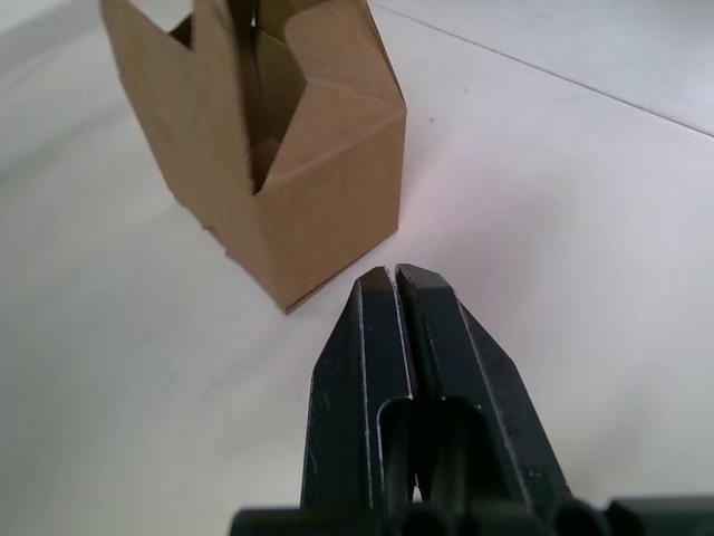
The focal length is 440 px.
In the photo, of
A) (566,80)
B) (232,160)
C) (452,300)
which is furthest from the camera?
(566,80)

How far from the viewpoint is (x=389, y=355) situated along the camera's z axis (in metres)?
0.07

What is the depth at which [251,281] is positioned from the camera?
0.608 feet

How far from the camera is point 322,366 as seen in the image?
6.6cm

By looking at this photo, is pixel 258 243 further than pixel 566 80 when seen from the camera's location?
No

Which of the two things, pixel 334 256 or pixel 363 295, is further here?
pixel 334 256

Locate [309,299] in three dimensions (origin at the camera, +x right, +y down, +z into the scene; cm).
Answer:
(-1.9, 1.4, 17.8)

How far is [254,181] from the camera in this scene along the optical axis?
0.14 metres

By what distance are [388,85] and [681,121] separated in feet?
0.55

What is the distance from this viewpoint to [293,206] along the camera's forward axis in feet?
0.47

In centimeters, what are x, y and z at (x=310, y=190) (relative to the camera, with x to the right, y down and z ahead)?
(-1.5, -2.5, 14.5)

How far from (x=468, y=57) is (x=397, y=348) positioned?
0.26 m

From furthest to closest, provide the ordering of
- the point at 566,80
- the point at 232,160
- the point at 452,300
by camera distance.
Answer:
the point at 566,80, the point at 232,160, the point at 452,300

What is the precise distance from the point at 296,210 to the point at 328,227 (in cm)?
1.9

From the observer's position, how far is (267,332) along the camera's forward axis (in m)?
0.17

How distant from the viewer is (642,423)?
0.432 feet

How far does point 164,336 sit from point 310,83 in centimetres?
11.2

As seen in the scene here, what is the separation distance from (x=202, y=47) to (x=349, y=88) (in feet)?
0.15

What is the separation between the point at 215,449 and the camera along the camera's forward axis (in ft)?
0.47

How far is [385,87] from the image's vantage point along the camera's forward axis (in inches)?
5.75

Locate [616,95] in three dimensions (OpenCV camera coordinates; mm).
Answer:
(140, -92, 230)
